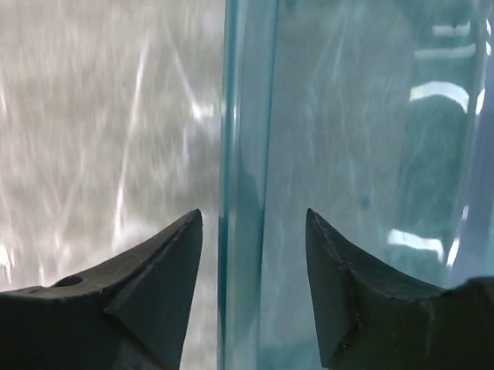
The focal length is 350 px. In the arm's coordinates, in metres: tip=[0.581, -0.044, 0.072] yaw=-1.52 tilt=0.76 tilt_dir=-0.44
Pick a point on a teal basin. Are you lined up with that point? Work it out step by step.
Teal basin: pixel (240, 99)
Going straight down, the gripper lands at: (218, 192)
Gap right in the picture ~ 0.013 m
Gap up in the picture ~ 0.050 m
Picture right, in the arm's axes = (cos(yaw), sin(yaw)) = (cos(-1.52), sin(-1.52)) = (0.051, -0.999)
Picture up, in the arm's axes = (-sin(yaw), cos(yaw)) = (0.999, 0.051)
Move = gap right * picture right + gap up * picture up = 0.013 * (0.051, -0.999) + 0.050 * (0.999, 0.051) = (0.051, -0.010) m
New position = tip + move = (0.581, -0.044) + (0.051, -0.010) = (0.632, -0.054) m
Distance to move = sqrt(0.051**2 + (-0.010)**2) = 0.052 m
Lined up (within 0.02 m)? 0.052 >= 0.02, so no
